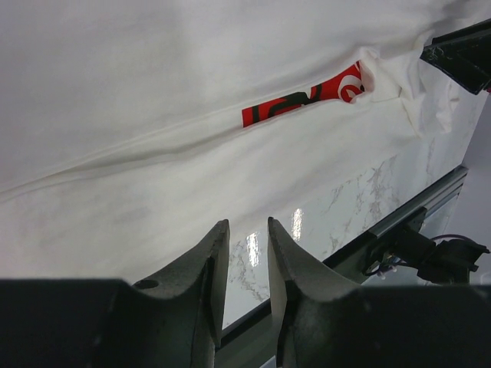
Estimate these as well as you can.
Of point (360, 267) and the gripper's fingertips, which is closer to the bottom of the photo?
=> Point (360, 267)
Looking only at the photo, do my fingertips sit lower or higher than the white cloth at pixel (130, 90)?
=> Lower
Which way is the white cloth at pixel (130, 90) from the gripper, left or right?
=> Left
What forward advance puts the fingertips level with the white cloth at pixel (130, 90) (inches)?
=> 3.4 inches
